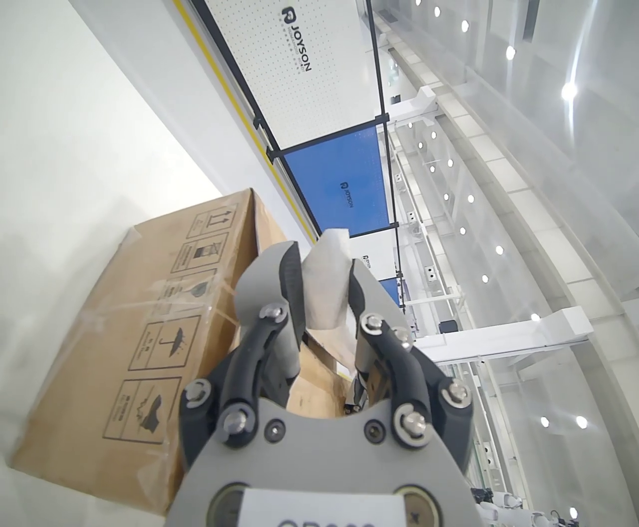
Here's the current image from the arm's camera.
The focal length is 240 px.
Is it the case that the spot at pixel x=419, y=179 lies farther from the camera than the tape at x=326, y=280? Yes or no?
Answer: yes
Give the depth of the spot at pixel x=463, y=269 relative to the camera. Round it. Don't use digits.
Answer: six hundred eighty centimetres
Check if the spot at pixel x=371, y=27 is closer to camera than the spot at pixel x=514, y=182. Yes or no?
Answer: yes
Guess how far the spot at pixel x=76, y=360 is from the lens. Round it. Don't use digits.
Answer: seventeen centimetres
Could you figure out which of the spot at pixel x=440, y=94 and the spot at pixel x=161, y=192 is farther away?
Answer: the spot at pixel x=440, y=94
